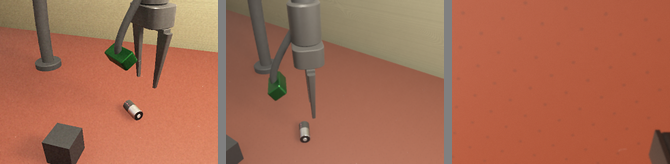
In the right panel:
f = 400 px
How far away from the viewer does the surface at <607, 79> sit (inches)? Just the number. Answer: 7.4
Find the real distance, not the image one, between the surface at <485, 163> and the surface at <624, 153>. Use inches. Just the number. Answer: 2.8
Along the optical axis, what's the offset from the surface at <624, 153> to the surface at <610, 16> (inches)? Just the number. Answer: -1.8
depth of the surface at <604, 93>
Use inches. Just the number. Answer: 7.5
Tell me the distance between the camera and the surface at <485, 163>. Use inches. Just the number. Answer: 8.4
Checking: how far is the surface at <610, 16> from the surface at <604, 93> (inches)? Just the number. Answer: 1.6
